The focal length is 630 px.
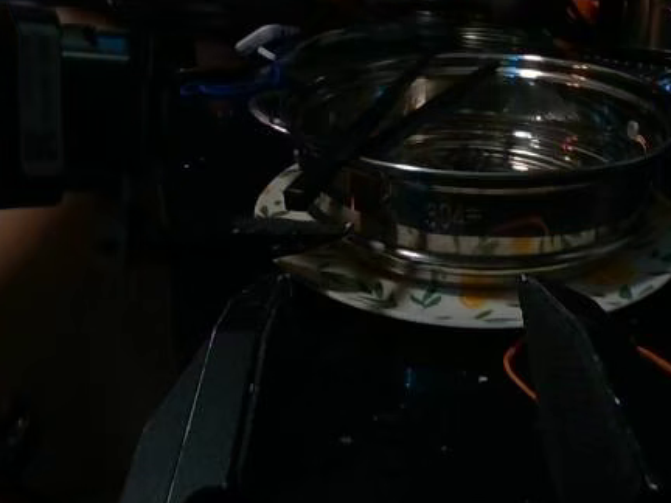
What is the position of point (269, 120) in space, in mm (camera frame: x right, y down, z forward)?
(-27, -54, 255)

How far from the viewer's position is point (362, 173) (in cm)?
22.8

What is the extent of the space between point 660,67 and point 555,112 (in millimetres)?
144

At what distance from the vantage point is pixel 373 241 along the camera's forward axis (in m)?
0.24

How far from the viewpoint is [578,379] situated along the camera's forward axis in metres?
0.09

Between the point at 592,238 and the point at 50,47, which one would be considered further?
the point at 592,238

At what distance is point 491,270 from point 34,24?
6.44 inches

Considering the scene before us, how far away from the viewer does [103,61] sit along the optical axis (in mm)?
187

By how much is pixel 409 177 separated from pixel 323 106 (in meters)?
0.09

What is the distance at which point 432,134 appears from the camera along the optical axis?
311 mm

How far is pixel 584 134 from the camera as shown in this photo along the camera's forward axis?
289 mm

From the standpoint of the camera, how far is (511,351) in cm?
21.1

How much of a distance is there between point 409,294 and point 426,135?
11.1 centimetres

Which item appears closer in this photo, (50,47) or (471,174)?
(50,47)

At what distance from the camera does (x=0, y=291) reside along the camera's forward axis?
0.57 m

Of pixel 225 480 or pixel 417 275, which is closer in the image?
pixel 225 480

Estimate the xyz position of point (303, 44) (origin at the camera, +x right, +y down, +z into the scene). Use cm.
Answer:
(-3.2, -20.9, 62.1)

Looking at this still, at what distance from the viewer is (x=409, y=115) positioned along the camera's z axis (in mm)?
285

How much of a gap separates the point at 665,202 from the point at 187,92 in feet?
1.25

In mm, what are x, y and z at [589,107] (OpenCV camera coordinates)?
(121, -69, 293)

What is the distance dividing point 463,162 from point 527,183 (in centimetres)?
9.0

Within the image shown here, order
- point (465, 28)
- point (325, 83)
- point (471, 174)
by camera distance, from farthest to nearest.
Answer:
point (465, 28), point (325, 83), point (471, 174)

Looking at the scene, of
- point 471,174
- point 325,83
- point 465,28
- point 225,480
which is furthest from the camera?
point 465,28
